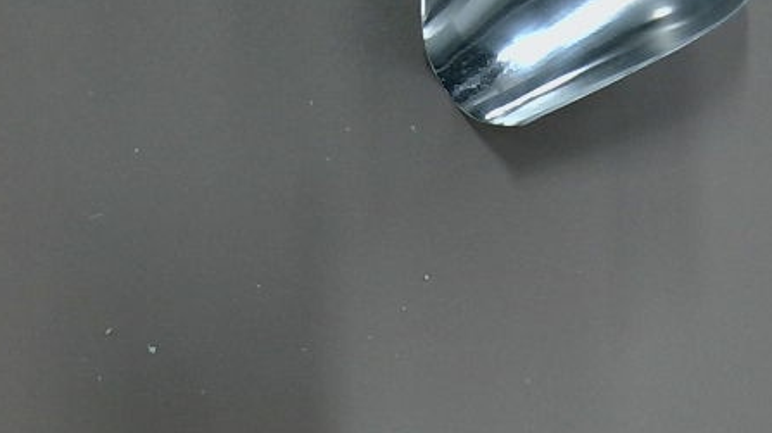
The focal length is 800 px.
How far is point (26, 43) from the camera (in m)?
0.331
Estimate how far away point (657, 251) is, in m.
0.341
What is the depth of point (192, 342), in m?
0.336
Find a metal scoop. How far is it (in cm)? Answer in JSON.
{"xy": [550, 6], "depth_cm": 31.7}
